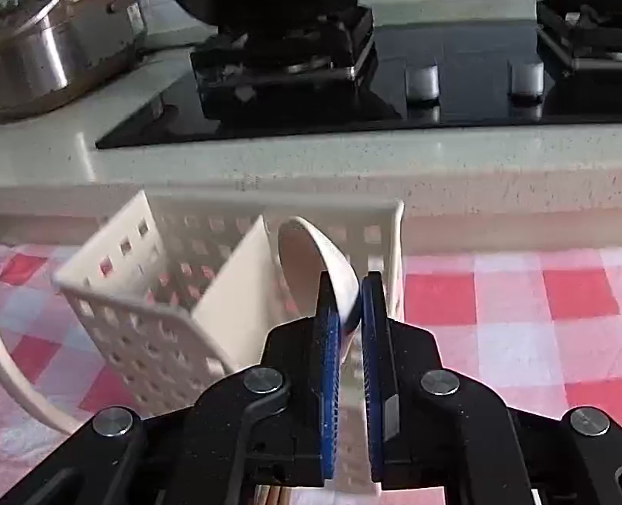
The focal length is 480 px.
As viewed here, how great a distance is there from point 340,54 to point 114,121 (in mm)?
303

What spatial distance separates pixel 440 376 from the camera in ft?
0.280

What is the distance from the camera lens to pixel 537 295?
0.346 metres

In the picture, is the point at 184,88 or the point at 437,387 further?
the point at 184,88

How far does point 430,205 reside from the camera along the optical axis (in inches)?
13.97

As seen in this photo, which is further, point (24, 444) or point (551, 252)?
point (551, 252)

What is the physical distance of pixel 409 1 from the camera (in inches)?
30.82

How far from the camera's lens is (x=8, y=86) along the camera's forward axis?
24.93 inches

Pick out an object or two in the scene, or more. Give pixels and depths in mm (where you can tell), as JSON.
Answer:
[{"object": "basket", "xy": [143, 318], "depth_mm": 195}, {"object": "cream spoon", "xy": [318, 268]}, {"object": "red-and-white checked tablecloth", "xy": [616, 340], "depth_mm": 291}]

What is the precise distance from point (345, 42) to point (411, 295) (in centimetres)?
31.7

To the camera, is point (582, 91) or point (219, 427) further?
point (582, 91)

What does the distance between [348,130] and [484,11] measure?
1.759 feet

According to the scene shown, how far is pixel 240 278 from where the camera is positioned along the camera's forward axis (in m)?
0.226

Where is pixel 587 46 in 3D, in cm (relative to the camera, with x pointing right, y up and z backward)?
(31.9, 22.7, -44.8)

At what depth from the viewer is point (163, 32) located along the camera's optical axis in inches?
36.11

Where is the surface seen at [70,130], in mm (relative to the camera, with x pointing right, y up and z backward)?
(-325, 150, -571)

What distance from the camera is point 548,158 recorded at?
1.064 ft

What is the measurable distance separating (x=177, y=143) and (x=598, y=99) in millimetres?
425
